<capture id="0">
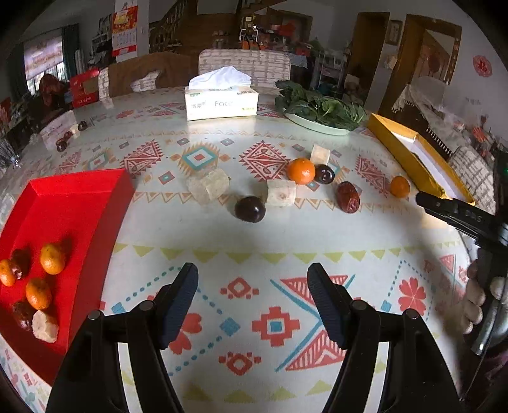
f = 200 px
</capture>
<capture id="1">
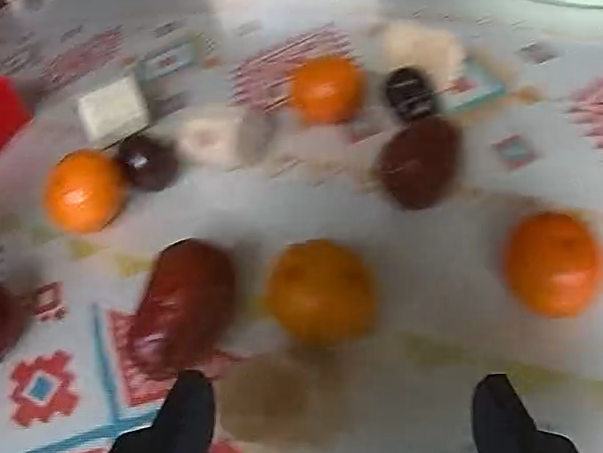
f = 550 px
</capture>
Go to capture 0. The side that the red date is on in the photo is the right.
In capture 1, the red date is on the left.
